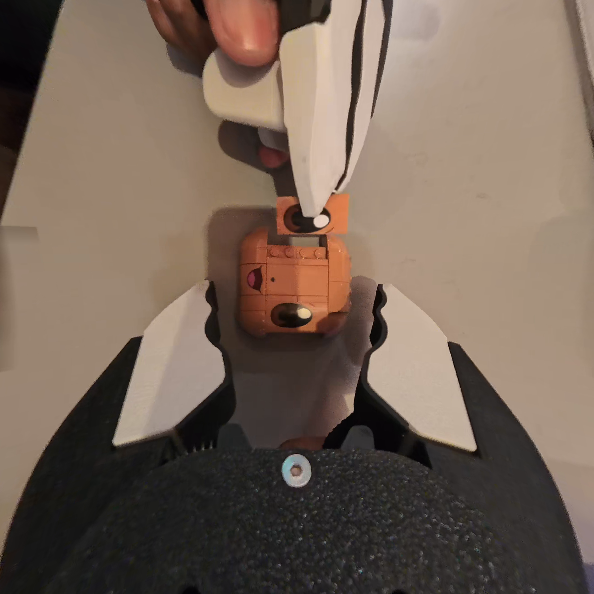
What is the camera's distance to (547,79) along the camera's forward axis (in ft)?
0.57

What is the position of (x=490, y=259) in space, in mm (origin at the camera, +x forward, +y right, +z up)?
(164, 128, 25)

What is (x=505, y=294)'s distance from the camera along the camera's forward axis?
164 mm

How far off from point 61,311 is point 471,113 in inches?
11.11

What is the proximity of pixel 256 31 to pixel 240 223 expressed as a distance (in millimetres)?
84

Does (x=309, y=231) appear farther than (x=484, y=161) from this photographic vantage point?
No

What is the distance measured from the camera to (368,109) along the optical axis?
4.55 inches

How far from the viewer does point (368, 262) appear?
156 millimetres

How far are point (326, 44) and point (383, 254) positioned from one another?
0.11 metres

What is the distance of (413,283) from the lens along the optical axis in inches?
6.23

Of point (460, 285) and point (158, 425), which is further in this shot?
point (460, 285)

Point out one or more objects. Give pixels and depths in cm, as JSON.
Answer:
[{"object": "tan eye tile", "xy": [340, 215], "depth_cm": 10.9}, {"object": "pale table", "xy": [450, 161], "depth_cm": 16.5}]

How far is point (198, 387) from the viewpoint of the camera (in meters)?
0.07

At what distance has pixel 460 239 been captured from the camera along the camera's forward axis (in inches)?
6.42

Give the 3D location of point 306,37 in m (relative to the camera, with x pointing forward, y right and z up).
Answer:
(0.072, 0.003, 0.075)

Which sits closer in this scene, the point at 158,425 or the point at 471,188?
the point at 158,425

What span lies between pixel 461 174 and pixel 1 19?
408mm

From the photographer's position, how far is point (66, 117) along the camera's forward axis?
14.2cm
